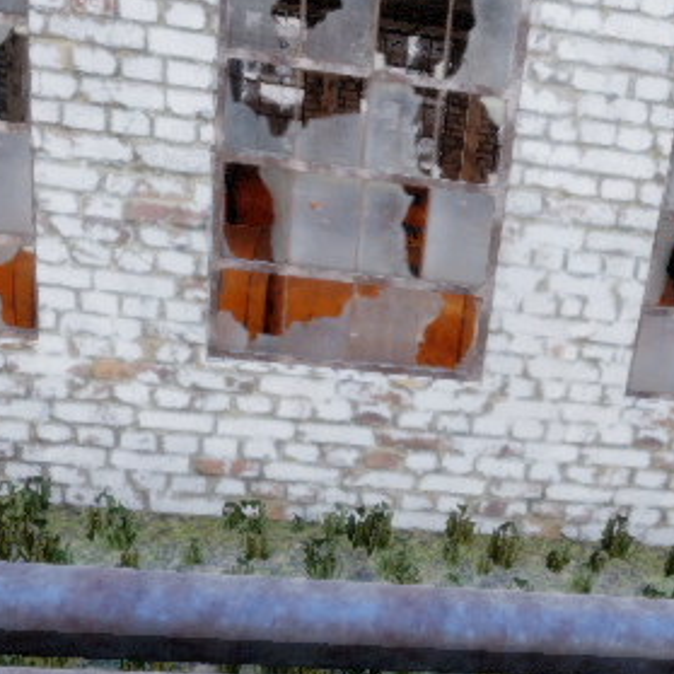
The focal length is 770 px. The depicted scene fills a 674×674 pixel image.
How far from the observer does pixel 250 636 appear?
533 centimetres

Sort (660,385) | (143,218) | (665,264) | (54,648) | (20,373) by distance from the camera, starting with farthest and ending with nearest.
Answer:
(665,264) → (660,385) → (20,373) → (143,218) → (54,648)

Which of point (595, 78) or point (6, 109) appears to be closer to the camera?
point (595, 78)

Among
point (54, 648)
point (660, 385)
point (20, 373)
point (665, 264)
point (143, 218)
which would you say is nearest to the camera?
point (54, 648)

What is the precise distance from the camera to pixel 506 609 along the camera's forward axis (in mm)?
5294

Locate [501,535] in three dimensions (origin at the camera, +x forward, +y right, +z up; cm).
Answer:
(873, 193, -230)

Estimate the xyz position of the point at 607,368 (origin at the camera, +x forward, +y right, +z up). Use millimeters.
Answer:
(8059, 2982, -343)

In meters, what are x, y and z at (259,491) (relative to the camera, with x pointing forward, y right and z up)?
(8.86, -0.76, -1.71)

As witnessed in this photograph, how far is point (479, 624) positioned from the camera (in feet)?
17.2

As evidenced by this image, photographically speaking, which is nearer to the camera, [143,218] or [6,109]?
[143,218]

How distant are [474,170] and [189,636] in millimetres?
22049

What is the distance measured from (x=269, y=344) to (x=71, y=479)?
10.9 feet

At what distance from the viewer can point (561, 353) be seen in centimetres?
807

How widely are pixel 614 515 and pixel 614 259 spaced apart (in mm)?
3039

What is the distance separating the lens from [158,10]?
7.61m

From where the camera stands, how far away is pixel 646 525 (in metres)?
8.52

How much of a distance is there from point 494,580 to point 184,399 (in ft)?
12.3

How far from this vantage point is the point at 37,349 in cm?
864

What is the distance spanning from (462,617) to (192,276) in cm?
453

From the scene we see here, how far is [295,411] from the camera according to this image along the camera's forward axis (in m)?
8.56

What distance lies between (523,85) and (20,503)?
6495mm

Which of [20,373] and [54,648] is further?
[20,373]

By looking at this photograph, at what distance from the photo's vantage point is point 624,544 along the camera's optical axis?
821 cm
